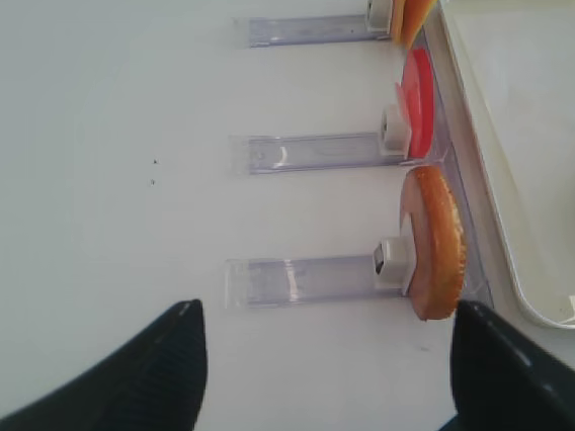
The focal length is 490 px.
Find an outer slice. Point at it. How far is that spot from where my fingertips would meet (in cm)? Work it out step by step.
Where the fingertips would meet: pixel (329, 320), depth ≈ 12.1 cm
Outer slice: pixel (426, 196), depth ≈ 28.4 cm
Ahead = object depth - fingertip depth = 28.4 - 12.1 = 16.3 cm
Right of the fingertips ≈ 5.7 cm
Down from the fingertips ≈ -3.4 cm
Distance = √(ahead² + right² + down²) = √(16.3² + 5.7² + (-3.4)²) = 17.6 cm
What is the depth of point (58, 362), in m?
0.328
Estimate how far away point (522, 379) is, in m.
0.084
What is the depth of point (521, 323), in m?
0.344
